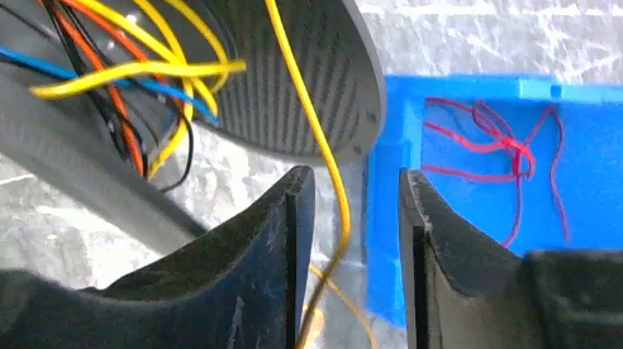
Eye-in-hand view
In the photo, the blue bin located at (x=622, y=165) is found to the right of the gripper.
In the photo, the dark grey perforated plastic spool located at (x=265, y=122) is found to the left of the gripper.
Depth-wise, along the approach, the blue bin located at (x=622, y=165) lies in front of the fingers by 17.7 centimeters.
The depth at the dark grey perforated plastic spool located at (x=265, y=122) is 20.3 centimeters.
